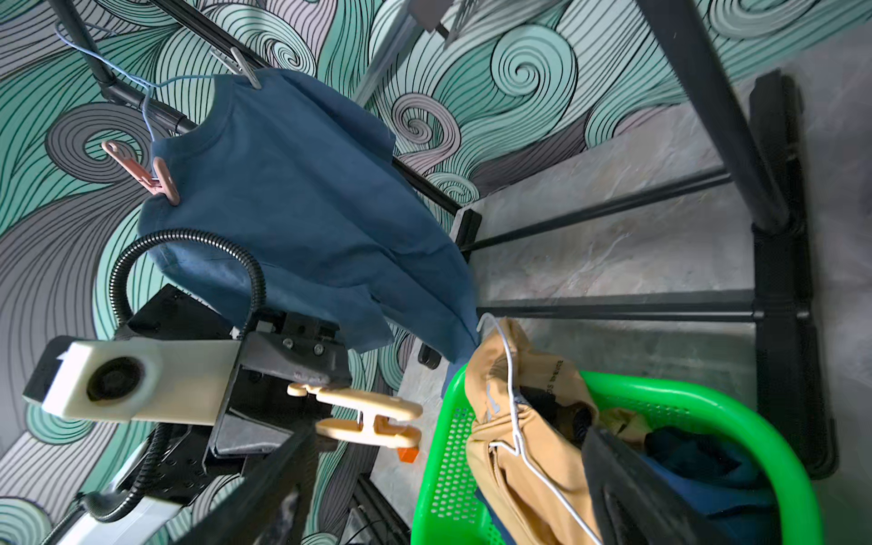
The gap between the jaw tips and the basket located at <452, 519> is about 43.2 cm.
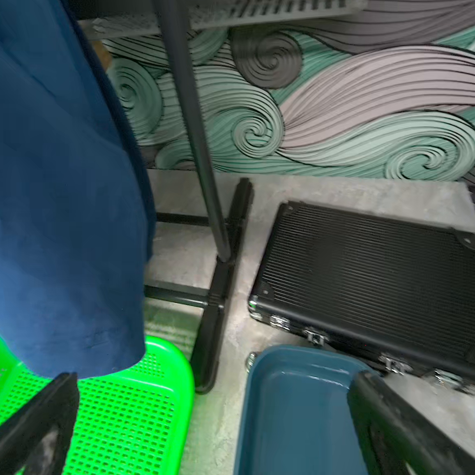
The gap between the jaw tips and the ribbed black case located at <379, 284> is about 37.4 cm.
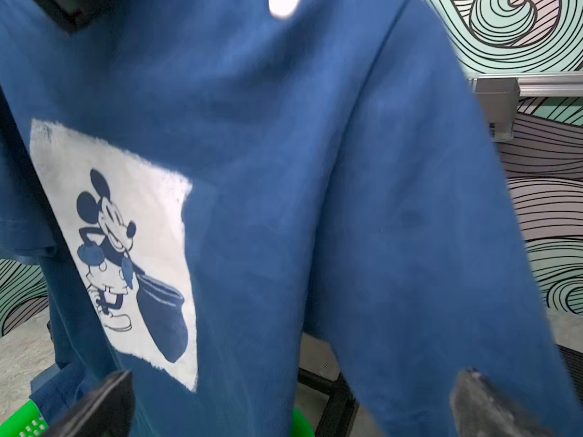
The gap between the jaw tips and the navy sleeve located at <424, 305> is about 6.5 cm.
